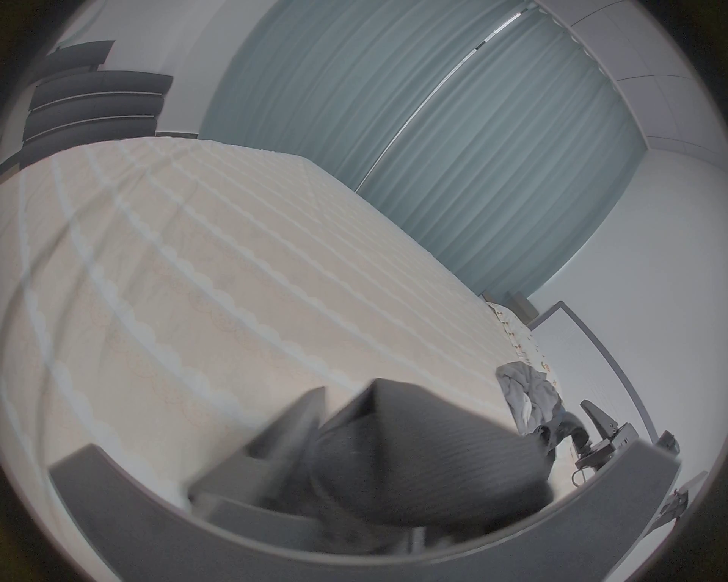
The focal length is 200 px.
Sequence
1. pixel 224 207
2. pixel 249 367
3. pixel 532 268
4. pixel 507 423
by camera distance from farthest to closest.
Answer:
pixel 532 268, pixel 507 423, pixel 224 207, pixel 249 367

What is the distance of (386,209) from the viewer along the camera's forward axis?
4.402ft

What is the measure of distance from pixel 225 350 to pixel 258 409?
0.182 ft

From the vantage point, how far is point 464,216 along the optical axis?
4.131 ft

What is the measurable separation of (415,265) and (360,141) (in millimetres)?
1042

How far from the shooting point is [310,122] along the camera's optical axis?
1102mm

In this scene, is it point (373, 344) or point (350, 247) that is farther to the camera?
point (350, 247)

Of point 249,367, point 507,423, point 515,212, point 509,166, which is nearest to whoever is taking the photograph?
point 249,367

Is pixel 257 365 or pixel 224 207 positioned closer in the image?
pixel 257 365

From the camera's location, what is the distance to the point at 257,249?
245 millimetres

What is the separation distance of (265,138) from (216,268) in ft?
5.377

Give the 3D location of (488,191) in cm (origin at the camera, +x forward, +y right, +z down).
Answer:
(113.3, 88.1, -69.4)

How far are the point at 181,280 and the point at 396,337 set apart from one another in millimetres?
289

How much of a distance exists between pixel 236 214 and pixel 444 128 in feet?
4.589

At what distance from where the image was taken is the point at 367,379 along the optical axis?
8.39 inches

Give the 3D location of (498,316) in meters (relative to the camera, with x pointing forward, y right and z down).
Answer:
(1.110, 0.881, 0.168)

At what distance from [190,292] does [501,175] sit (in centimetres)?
164.7

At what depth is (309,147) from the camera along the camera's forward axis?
1193 millimetres

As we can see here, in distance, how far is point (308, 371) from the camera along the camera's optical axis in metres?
0.177

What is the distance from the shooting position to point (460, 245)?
136.5cm

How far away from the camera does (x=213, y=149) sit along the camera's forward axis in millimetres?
371

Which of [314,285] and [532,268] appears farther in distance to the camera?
[532,268]

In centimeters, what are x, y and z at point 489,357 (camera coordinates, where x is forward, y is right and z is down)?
(53.2, 39.8, 21.0)
